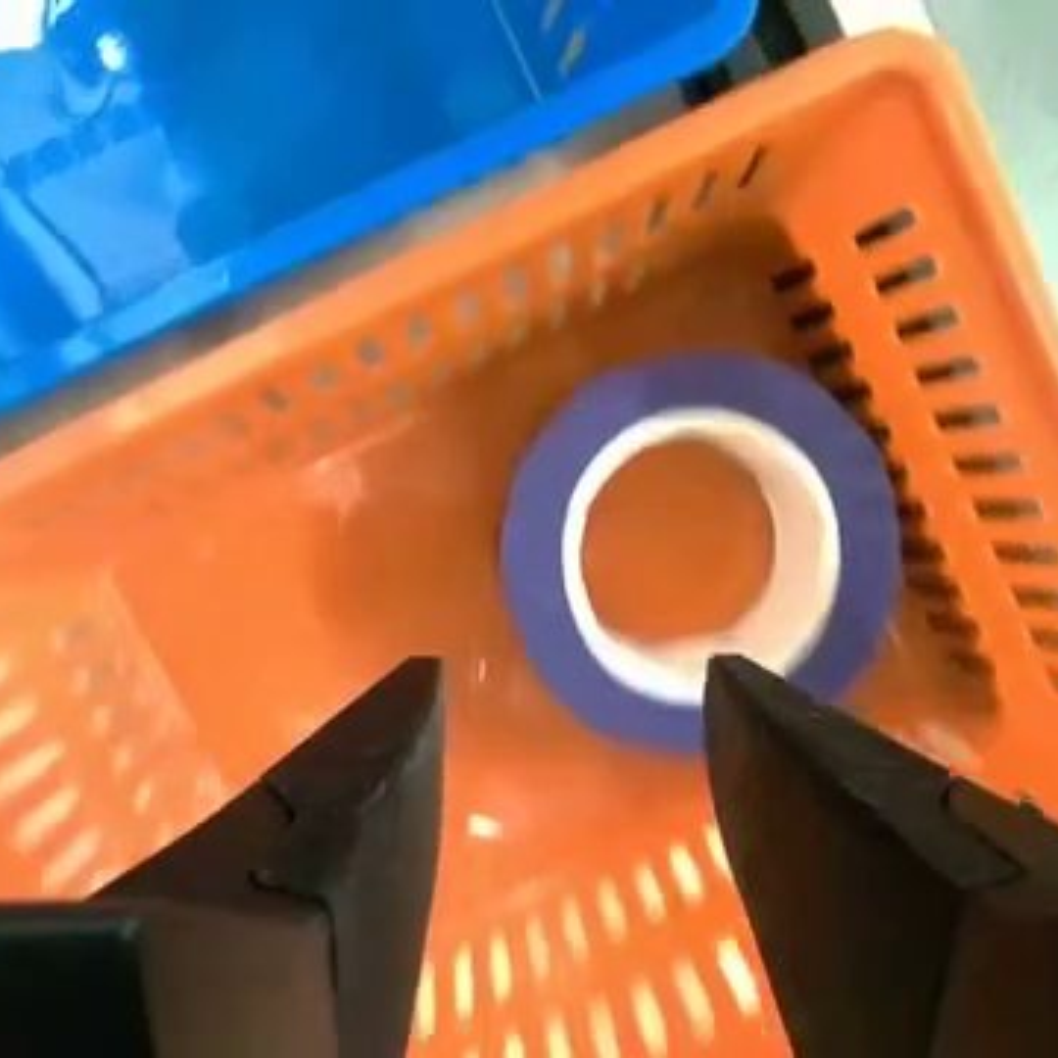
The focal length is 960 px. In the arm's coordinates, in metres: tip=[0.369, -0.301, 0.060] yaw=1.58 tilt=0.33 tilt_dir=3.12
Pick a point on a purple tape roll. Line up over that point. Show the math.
Purple tape roll: at (697, 553)
Spot straight below the gripper: (564, 651)
Gap right in the picture ≈ 0.025 m
Gap up in the picture ≈ 0.014 m
Picture right, in the arm's axes = (cos(yaw), sin(yaw)) = (cos(1.58), sin(1.58)) = (-0.009, 1.000)
Picture up, in the arm's axes = (-sin(yaw), cos(yaw)) = (-1.000, -0.009)
Move = gap right · picture right + gap up · picture up = 0.025 · (-0.009, 1.000) + 0.014 · (-1.000, -0.009) = (-0.014, 0.025) m
Goal = tip + move = (0.369, -0.301) + (-0.014, 0.025) = (0.355, -0.276) m
Length of the move = √((-0.014)² + 0.025²) = 0.029 m
Lined up already (within 0.02 m)? 0.029 ≥ 0.02, so no
